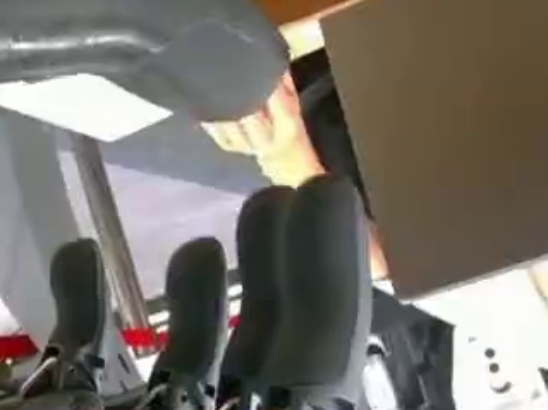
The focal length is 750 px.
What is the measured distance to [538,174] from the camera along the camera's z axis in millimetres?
339

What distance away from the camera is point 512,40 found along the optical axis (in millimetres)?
370

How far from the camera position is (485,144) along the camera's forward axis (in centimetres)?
35.6

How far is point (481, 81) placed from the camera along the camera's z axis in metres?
0.369

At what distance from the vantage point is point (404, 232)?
0.357 m

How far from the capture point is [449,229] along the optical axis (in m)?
0.348

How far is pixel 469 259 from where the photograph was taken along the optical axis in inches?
13.32
